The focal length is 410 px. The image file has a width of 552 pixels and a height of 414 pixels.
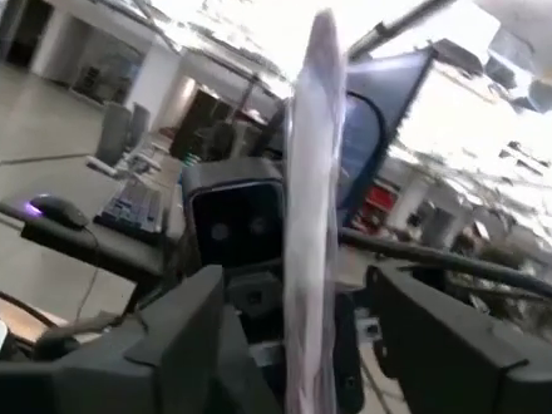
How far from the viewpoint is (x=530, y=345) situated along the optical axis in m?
0.065

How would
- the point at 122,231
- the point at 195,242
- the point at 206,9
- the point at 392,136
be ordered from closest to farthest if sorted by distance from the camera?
the point at 195,242 → the point at 392,136 → the point at 122,231 → the point at 206,9

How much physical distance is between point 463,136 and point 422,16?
254.9 centimetres

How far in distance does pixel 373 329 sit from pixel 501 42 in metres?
4.079

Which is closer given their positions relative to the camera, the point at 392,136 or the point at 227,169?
the point at 227,169

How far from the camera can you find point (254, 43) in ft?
16.049

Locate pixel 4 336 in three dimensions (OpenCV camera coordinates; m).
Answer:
(-0.306, 0.147, 0.444)

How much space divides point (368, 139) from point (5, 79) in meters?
5.964

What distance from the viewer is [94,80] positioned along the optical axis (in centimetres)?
514.3

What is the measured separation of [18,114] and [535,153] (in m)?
6.255

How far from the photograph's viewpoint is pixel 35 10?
5.104 m

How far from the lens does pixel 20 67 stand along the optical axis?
526.9 centimetres

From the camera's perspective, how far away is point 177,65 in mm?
4993

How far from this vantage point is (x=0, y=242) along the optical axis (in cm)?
232.7

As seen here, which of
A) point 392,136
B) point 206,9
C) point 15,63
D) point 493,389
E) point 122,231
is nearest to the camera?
point 493,389

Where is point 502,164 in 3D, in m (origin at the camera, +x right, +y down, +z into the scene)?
(2.605, -0.483, 4.762)

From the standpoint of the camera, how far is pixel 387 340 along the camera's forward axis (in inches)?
3.78

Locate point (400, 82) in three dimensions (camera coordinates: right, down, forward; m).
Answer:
(0.235, -0.235, 0.778)

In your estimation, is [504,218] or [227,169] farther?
[504,218]

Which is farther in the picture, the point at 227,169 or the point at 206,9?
the point at 206,9

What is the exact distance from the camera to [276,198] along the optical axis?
0.188 metres

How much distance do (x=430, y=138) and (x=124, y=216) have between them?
4.388 metres

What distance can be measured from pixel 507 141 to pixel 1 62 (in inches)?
254.89
